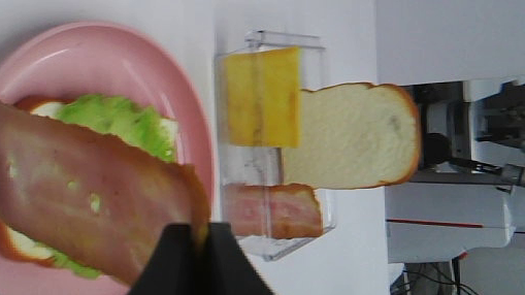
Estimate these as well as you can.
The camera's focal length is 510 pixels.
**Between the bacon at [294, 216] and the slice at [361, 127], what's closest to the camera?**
The bacon

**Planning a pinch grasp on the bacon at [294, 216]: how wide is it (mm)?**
~43 mm

